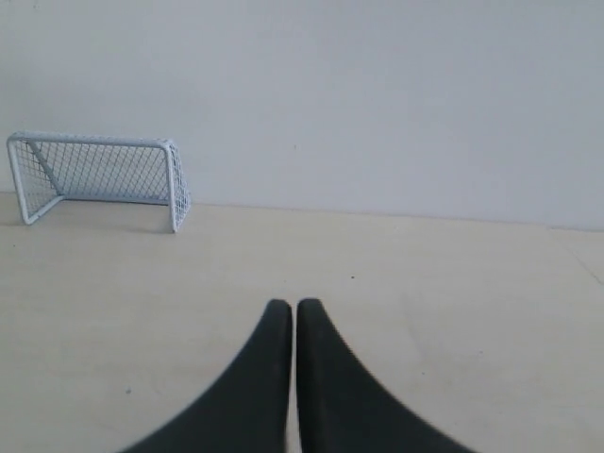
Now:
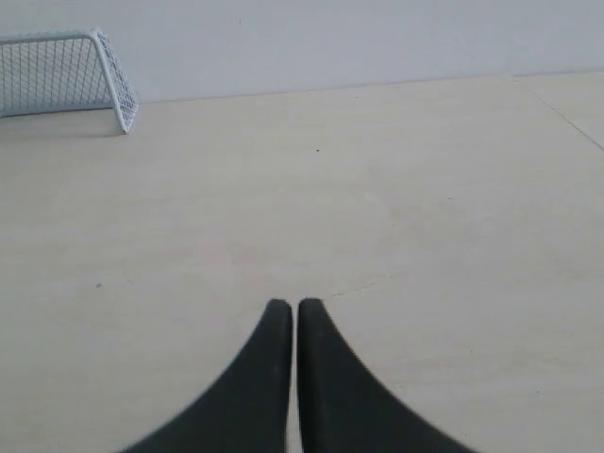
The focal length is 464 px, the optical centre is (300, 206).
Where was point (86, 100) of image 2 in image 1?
[144, 195]
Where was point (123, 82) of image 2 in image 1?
[180, 185]
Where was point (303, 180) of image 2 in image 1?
[336, 306]
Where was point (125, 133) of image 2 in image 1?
[175, 232]
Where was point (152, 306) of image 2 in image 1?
hidden
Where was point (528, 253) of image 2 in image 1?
[560, 425]
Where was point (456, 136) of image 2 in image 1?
[490, 281]
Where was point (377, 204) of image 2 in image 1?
[408, 344]
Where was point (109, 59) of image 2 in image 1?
[175, 167]
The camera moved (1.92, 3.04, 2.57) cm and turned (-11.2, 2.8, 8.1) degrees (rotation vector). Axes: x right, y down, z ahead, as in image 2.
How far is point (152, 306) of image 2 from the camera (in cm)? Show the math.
In image 1: hidden, so can't triangulate
Depth by eye ~ 35.6 cm
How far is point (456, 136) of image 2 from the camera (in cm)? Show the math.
In image 1: (490, 281)
Lens distortion: small
With the camera's turn undone = (490, 281) rotated by (11.2, -2.8, -8.1) degrees = (465, 164)
Parallax in y = 164 - 136 = 28 px
Pixels from centre = 164 - 206 = -42 px
Depth = (focal length * move down - pixels from centre * move ahead) / parallax = (464 * 3.04 - (-42) * 2.57) / 28 = (1410.56 - (-107.94)) / 28 = 1518.5 / 28 = 54.2 cm
